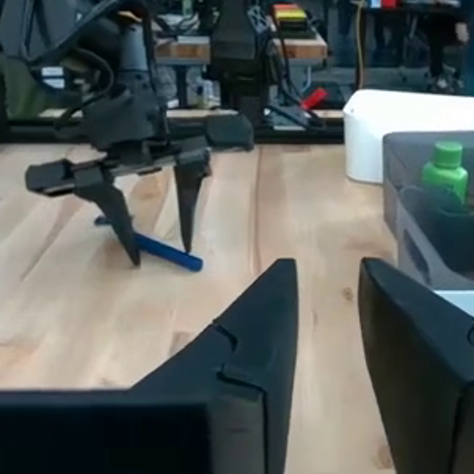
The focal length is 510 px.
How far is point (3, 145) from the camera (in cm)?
70.7
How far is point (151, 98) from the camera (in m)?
0.39
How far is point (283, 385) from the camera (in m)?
0.08
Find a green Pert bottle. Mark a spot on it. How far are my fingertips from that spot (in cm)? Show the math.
Where the fingertips would meet: pixel (339, 286), depth: about 10.9 cm
Green Pert bottle: pixel (443, 173), depth: about 41.5 cm
Ahead = object depth - fingertip depth = 41.5 - 10.9 = 30.6 cm
Right of the fingertips: about 11.4 cm
Down from the fingertips: about -4.0 cm
Straight-line distance = sqrt(ahead^2 + right^2 + down^2) = sqrt(30.6^2 + 11.4^2 + (-4.0)^2) = 32.9 cm
